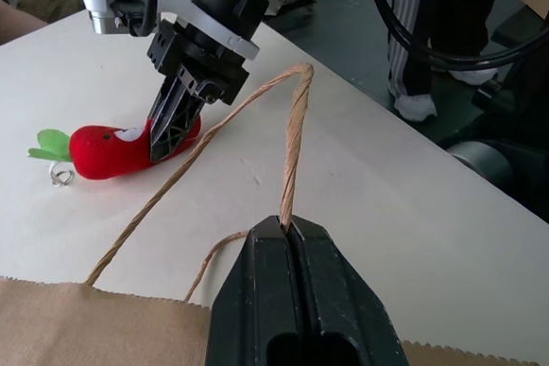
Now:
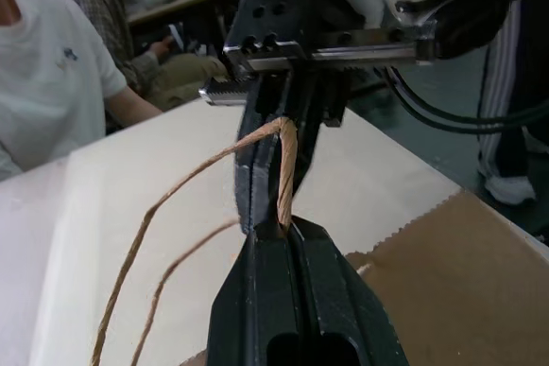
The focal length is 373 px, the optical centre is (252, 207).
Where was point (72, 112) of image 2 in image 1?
out of view
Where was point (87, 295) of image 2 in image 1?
out of view
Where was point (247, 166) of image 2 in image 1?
moved
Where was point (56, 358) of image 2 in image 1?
out of view
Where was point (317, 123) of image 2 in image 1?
moved
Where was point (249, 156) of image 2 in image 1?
moved
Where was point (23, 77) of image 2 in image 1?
out of view
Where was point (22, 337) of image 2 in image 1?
out of view
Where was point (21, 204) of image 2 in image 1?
out of view
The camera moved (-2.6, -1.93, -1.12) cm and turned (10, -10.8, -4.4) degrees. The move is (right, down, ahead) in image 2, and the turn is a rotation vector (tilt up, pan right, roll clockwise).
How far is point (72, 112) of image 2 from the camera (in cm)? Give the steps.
Same point in image 1: out of view, so can't triangulate
Depth ≈ 75.5 cm
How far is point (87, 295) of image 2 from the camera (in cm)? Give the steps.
Same point in image 1: out of view, so can't triangulate
Depth ≈ 32.4 cm
